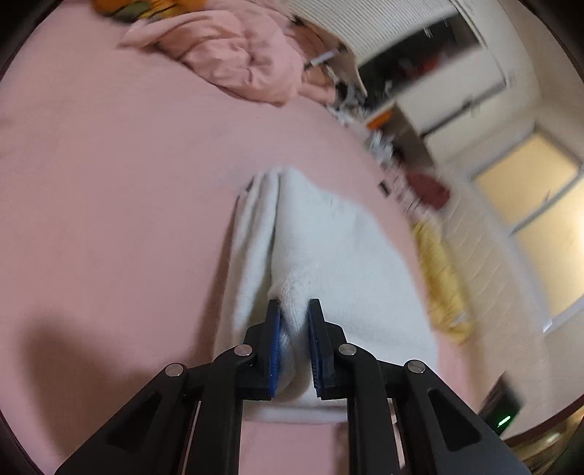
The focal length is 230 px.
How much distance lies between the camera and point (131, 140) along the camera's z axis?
0.16 meters

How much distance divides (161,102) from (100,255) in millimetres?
219

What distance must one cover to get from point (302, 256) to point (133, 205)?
138 millimetres

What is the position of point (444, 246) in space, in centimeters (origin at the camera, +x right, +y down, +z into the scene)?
(92.5, -1.3, 112.7)

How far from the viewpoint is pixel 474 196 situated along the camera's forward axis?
107.7 cm

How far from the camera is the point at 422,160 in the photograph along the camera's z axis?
1.55 m

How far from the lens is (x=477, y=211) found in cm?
101.7

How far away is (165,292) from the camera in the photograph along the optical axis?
13.5 centimetres

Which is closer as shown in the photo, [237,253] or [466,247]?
[237,253]

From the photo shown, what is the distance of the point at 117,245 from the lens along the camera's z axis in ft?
0.40

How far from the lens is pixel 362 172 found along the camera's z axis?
79.2cm

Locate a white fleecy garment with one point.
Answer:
(329,255)

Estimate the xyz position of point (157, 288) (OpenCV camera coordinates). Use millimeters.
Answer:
(-91, 27, 132)

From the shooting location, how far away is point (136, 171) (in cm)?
15.3

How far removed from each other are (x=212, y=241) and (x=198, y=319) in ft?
0.23

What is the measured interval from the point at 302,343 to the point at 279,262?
2.54 inches

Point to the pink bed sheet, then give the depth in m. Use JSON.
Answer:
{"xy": [110, 182], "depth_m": 0.130}

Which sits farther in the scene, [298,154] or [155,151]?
[298,154]

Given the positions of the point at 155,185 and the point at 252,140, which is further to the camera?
the point at 252,140
